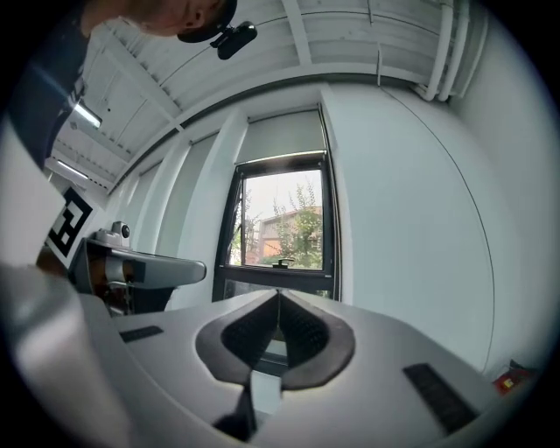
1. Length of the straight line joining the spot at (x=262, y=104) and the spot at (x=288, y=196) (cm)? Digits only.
100.3
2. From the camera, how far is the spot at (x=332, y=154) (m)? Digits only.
0.802
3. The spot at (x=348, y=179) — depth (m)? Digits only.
0.500
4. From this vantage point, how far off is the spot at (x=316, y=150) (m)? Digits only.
0.846
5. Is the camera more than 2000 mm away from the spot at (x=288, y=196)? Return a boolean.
false
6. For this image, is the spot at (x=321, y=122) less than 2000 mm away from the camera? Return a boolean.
true
